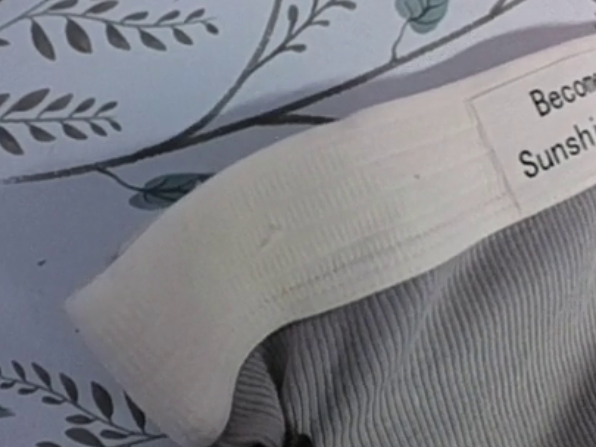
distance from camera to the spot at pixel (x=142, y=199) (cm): 10.4
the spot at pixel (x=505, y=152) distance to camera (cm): 10.7
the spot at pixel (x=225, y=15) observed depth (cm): 10.9
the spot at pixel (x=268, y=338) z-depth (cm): 10.5
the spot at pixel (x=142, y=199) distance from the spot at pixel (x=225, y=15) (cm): 4.7
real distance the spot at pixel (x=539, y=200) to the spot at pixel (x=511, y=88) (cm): 2.7
